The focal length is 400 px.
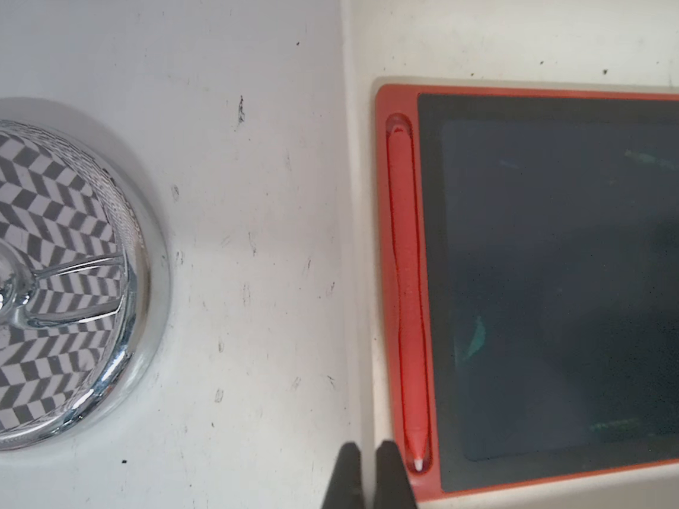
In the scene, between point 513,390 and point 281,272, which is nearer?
point 513,390

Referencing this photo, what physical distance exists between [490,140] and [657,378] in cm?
12.0

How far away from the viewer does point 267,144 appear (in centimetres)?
22.5

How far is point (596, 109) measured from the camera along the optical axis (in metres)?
0.17

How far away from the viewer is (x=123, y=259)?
0.20 m

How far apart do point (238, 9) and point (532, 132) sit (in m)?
0.18

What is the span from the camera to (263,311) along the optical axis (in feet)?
0.69

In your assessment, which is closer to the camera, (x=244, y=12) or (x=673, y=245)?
(x=673, y=245)

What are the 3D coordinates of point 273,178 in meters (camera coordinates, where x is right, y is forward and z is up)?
(-0.037, 0.223, 0.039)

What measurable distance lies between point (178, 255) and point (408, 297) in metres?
0.13

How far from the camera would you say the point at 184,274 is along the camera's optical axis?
0.21 meters

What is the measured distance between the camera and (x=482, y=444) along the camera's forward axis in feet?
0.53

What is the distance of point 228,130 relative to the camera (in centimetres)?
22.5

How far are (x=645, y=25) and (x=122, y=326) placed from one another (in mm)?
270

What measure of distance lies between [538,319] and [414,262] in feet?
0.18

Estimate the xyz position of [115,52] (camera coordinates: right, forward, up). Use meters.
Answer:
(-0.129, 0.233, 0.108)

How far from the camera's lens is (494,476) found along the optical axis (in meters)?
0.16

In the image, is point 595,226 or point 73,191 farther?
point 73,191

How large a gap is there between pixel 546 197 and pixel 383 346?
86 millimetres

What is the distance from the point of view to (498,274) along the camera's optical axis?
0.16m

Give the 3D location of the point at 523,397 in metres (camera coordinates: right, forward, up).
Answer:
(0.076, 0.163, -0.056)
